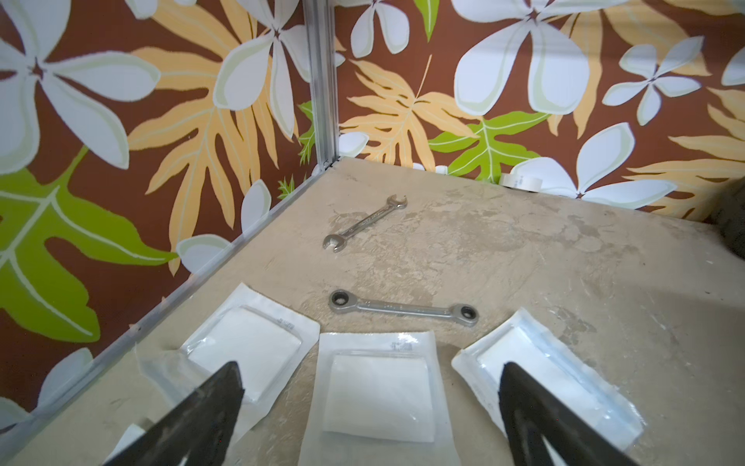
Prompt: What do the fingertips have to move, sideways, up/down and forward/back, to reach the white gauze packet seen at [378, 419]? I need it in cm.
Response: right: 0.5; down: 9.8; forward: 4.1

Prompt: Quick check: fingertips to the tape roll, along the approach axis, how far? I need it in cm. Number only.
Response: 34.7

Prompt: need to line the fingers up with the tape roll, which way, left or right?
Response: right

